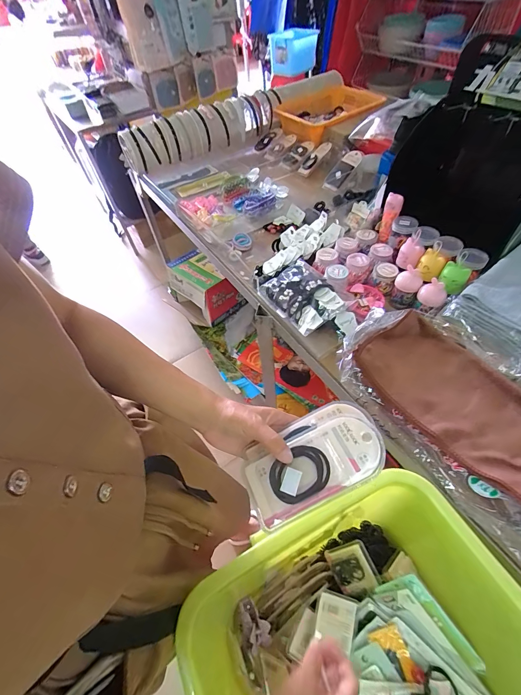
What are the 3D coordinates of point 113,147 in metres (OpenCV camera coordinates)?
(-0.802, -1.088, 1.668)

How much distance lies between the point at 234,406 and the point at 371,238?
643 mm

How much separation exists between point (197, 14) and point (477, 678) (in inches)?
93.16

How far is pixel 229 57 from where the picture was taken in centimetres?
177.5

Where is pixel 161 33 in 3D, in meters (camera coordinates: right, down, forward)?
(-0.463, -1.474, 1.439)

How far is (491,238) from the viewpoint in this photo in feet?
2.784

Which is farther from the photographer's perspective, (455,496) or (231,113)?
(231,113)

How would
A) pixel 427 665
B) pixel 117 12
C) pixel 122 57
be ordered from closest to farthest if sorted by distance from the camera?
pixel 427 665 < pixel 117 12 < pixel 122 57

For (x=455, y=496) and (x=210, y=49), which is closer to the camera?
(x=455, y=496)

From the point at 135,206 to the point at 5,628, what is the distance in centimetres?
203.5

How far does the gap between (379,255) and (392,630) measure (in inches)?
28.11

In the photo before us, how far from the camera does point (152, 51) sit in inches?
58.28

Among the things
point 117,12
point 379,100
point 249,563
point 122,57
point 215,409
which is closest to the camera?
point 215,409

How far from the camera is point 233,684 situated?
0.455 meters

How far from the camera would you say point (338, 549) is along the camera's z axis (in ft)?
1.862

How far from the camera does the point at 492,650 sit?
48.1cm

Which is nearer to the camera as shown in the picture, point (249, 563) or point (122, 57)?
point (249, 563)

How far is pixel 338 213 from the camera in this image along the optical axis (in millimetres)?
917

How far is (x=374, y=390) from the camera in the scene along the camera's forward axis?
545 millimetres

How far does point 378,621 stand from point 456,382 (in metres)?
0.411

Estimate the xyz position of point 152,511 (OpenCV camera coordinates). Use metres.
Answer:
(-0.116, 0.177, 0.330)

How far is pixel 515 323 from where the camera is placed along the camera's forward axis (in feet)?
1.695

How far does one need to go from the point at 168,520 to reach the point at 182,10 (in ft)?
6.679
